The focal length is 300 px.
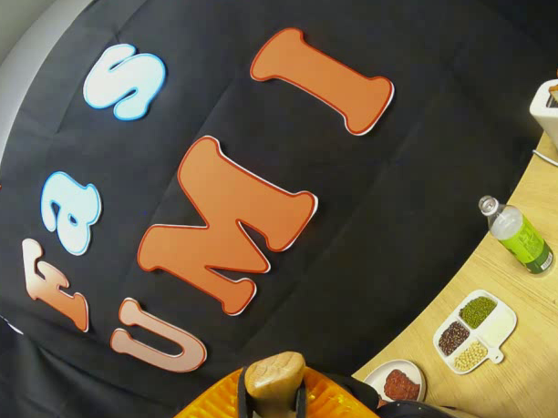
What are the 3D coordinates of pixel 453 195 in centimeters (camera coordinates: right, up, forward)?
(38.0, 4.3, 55.5)

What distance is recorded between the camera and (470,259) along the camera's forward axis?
53.7 cm

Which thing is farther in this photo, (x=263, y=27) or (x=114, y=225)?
(x=114, y=225)

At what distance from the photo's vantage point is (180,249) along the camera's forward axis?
2.031 feet

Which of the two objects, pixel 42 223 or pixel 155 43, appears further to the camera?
pixel 42 223

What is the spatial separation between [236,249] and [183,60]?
48.7 centimetres

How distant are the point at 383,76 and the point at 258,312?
0.655 metres

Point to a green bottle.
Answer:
(520, 237)

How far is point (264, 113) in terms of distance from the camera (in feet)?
1.801

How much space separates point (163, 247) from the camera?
0.620m

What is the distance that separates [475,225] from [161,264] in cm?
74.1

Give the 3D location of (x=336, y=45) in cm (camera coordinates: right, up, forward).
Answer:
(12.0, 38.5, 50.5)

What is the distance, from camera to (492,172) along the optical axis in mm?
533

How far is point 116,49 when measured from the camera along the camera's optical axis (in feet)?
1.719

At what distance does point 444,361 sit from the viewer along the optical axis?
412 mm

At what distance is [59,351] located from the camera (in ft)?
2.288

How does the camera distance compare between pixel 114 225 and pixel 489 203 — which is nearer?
pixel 489 203

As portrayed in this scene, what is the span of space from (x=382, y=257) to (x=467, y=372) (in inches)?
13.11
